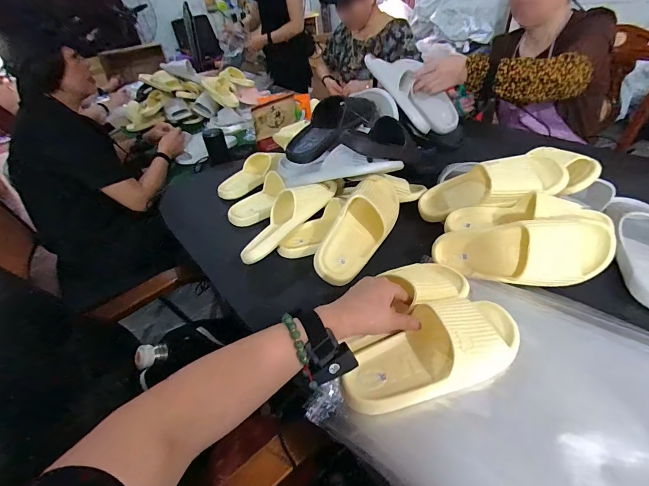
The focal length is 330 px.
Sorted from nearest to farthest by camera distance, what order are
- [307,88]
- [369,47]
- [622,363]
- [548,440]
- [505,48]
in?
[548,440]
[622,363]
[505,48]
[369,47]
[307,88]

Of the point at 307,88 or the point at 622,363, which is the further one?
the point at 307,88

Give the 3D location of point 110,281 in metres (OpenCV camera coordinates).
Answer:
(-0.909, 0.165, 1.408)

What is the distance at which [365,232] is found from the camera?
0.63 m

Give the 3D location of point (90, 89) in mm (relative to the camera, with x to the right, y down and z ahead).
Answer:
(-820, -540, 1161)

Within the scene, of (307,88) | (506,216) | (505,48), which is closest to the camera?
(506,216)

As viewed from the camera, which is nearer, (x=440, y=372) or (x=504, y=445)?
(x=504, y=445)

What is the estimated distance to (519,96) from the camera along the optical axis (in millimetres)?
830

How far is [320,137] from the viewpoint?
2.412 feet

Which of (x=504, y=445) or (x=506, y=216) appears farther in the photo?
(x=506, y=216)

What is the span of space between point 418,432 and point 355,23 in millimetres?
1531

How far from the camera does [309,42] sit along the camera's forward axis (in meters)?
2.01

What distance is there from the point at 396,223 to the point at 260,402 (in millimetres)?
445

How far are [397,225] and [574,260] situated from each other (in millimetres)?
299

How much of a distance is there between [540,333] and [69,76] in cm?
137.5

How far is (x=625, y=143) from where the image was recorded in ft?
4.14

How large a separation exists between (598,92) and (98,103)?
2.27 meters

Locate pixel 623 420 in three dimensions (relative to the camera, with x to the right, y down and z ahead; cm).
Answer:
(33.4, 19.8, 36.9)

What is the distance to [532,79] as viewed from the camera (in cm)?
81.2

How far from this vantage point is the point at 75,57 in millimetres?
1043

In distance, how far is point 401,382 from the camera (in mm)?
418

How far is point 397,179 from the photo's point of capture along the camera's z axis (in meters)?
0.71

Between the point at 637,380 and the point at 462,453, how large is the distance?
226 millimetres
